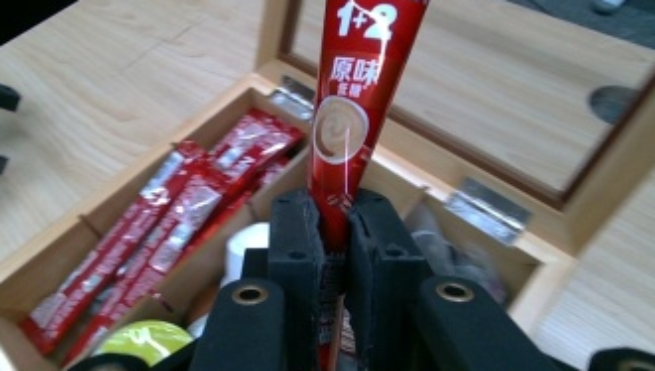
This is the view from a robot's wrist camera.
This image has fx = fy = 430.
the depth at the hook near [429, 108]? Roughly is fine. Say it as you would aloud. not in the image
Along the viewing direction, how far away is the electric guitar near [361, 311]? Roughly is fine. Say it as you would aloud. electric guitar not found
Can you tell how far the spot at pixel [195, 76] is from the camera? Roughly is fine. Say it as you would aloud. forty-one centimetres
